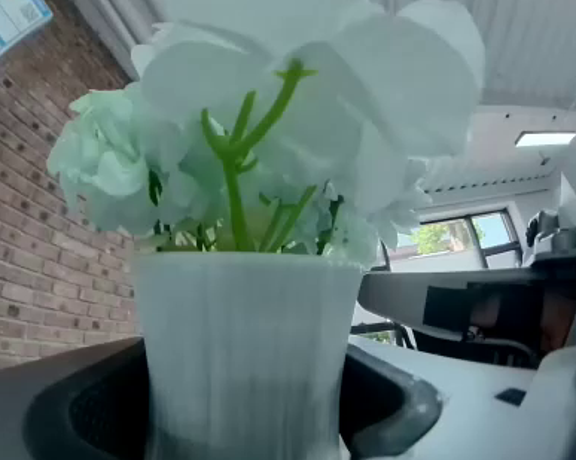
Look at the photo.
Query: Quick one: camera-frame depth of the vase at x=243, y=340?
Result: roughly 6.1 cm
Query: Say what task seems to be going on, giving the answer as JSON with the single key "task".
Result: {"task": "gripping or moving a white vase of artificial-looking flowers"}
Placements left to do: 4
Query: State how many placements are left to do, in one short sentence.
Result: There are 4 placements left to do.
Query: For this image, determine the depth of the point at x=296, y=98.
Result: roughly 6.9 cm
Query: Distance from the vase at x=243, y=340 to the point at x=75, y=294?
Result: roughly 99.6 cm
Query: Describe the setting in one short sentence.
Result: It is an indoor room with a brick wall, a pale ceiling and a window.
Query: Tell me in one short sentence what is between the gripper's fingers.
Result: A white vase with pale flowers in it is between the gripper's dark fingers.
